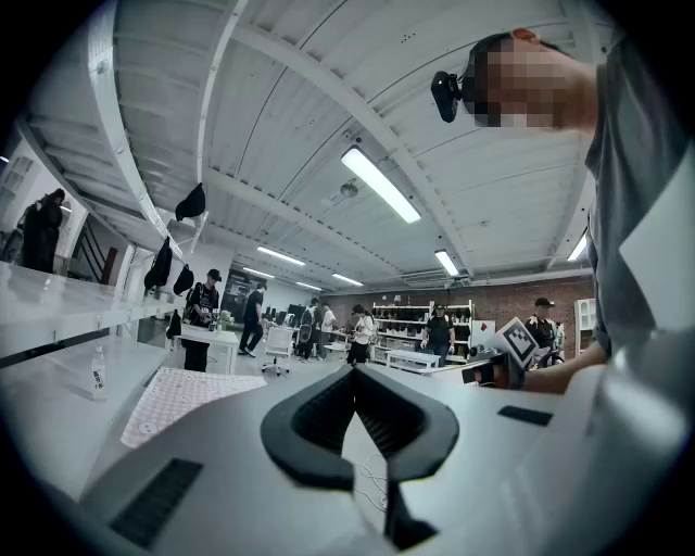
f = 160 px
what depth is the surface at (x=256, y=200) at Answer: 216.4 cm
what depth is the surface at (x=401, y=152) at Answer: 126.9 cm
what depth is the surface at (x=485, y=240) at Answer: 211.9 cm
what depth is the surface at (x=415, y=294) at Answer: 405.6 cm
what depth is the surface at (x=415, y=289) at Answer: 410.3 cm
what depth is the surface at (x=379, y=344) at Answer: 409.7 cm
